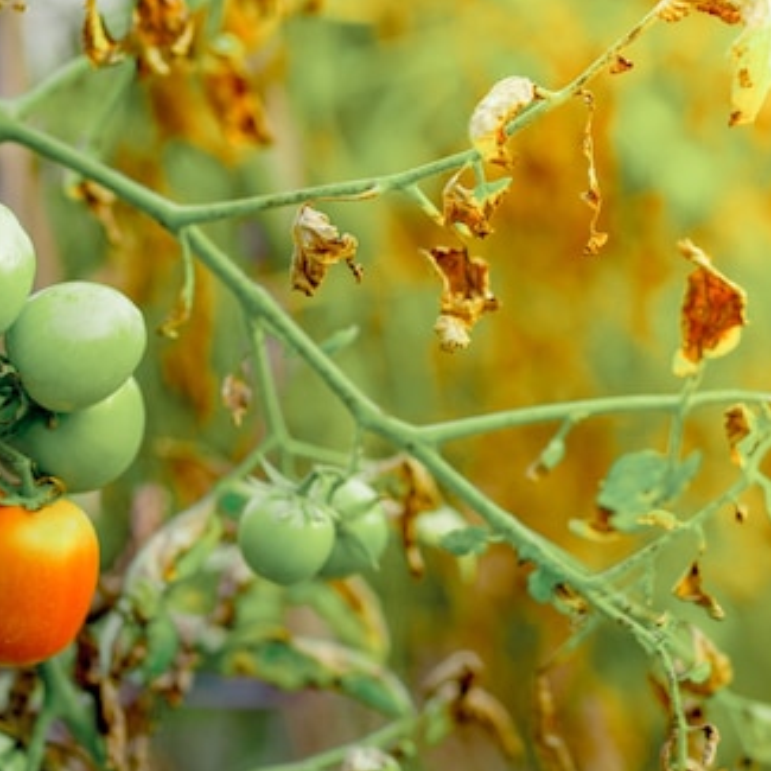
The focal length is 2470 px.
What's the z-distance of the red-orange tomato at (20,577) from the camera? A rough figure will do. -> The z-distance from the camera to the red-orange tomato at (20,577) is 0.81 m.
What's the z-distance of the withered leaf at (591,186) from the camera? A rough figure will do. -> The z-distance from the camera to the withered leaf at (591,186) is 0.78 m.
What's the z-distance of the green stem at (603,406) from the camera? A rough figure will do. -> The z-distance from the camera to the green stem at (603,406) is 0.91 m.
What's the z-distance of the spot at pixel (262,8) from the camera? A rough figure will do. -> The z-distance from the camera to the spot at pixel (262,8) is 1.08 m.
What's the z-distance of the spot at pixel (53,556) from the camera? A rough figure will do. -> The z-distance from the camera to the spot at pixel (53,556) is 0.82 m.
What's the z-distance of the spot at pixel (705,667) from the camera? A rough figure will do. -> The z-distance from the camera to the spot at pixel (705,667) is 0.89 m.
